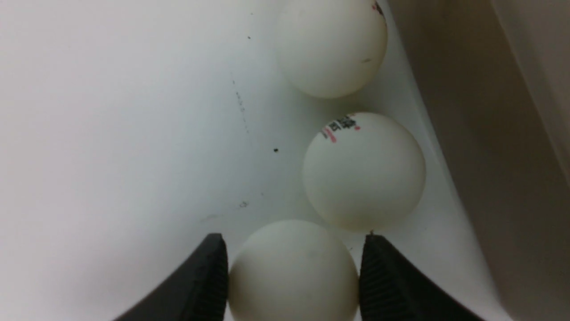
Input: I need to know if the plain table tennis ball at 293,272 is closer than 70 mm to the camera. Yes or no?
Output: No.
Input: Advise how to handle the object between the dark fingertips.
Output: Grip it gently, since it is round and could slip or dent if squeezed too hard.
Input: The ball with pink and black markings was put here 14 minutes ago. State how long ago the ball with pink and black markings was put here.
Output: 14 minutes ago
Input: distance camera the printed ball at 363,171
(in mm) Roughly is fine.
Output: 117
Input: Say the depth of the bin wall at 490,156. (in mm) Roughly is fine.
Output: 128
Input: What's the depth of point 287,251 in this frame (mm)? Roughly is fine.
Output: 109
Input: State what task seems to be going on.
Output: The gripper seems to be picking up or placing a white ball.
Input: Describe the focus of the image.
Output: Soft and slightly blurry
